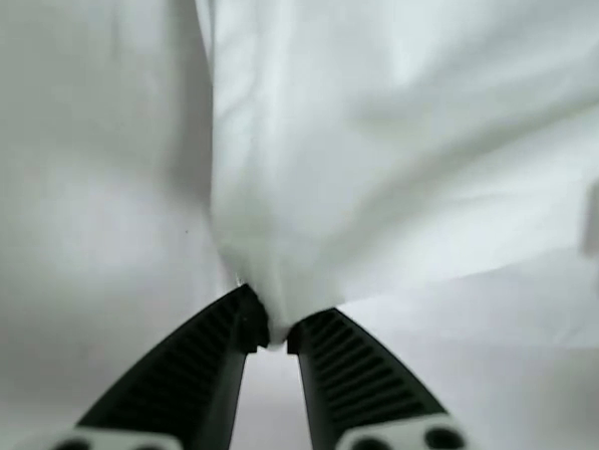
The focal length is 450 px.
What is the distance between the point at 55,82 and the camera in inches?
5.68

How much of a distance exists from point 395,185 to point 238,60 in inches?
2.46

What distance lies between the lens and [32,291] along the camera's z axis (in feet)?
0.57

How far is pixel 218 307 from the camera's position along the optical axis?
0.390 feet

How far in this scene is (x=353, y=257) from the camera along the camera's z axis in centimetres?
15.0

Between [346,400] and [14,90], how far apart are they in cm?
13.9

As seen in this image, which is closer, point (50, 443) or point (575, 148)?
point (50, 443)

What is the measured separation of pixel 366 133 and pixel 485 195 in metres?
0.04

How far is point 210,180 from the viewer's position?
157mm

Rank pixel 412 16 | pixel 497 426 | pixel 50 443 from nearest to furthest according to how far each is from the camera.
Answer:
1. pixel 50 443
2. pixel 412 16
3. pixel 497 426

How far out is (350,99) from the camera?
141mm

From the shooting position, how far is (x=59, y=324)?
0.18 meters

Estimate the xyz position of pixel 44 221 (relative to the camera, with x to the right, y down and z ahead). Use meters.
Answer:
(-0.091, -0.001, 0.163)

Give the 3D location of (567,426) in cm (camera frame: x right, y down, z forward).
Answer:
(12.0, 9.0, 20.3)

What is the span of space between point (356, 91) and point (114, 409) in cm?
10.8

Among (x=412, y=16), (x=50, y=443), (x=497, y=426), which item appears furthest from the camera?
(x=497, y=426)

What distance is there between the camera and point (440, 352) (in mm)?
187

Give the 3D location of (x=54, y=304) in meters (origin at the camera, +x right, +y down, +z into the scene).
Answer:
(-0.095, 0.031, 0.176)

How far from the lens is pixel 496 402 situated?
0.20m

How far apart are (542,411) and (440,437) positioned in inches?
6.04

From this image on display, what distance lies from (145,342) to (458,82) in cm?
15.0

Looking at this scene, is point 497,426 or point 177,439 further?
point 497,426

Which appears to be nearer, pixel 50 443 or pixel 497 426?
pixel 50 443
